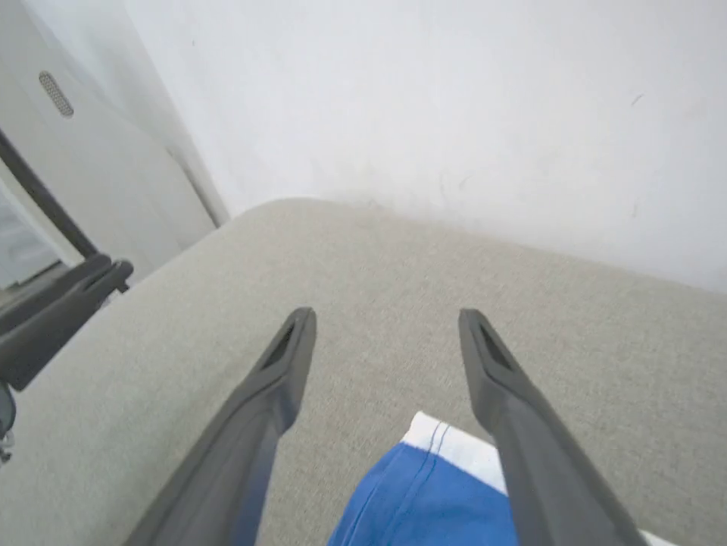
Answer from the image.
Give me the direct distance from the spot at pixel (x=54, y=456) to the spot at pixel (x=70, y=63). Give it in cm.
about 120.9 cm
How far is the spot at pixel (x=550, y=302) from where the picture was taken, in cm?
about 31.2 cm
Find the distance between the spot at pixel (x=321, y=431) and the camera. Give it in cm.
about 26.3 cm
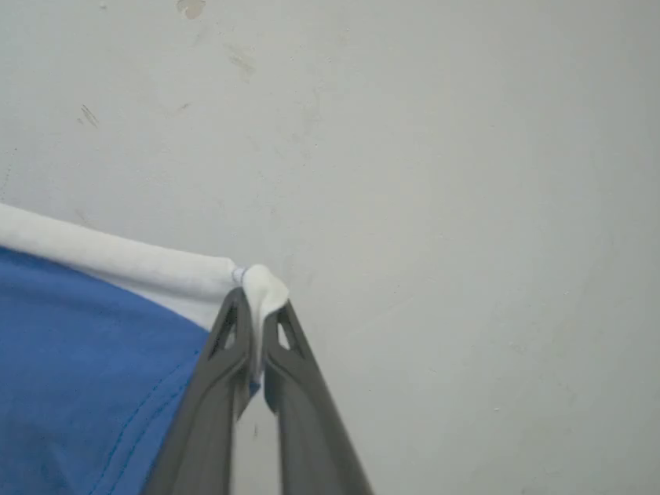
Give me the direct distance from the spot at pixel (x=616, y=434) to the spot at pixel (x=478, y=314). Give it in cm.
about 20.9 cm
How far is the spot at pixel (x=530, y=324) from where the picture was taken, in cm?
about 26.0 cm
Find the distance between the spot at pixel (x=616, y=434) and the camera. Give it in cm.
about 33.0 cm
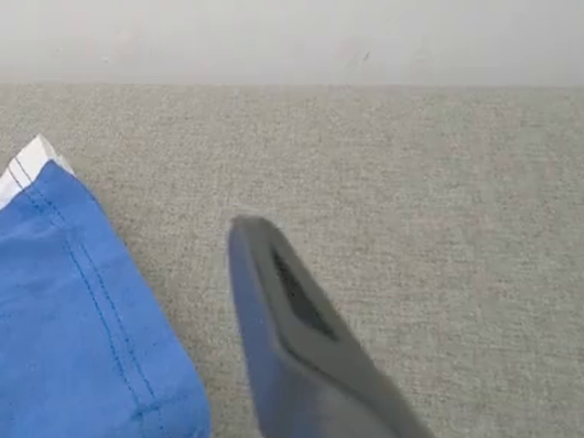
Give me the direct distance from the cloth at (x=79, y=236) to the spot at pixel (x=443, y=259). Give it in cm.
about 13.1 cm
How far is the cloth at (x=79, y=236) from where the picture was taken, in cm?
about 27.4 cm
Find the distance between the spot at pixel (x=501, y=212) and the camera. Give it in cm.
about 30.4 cm
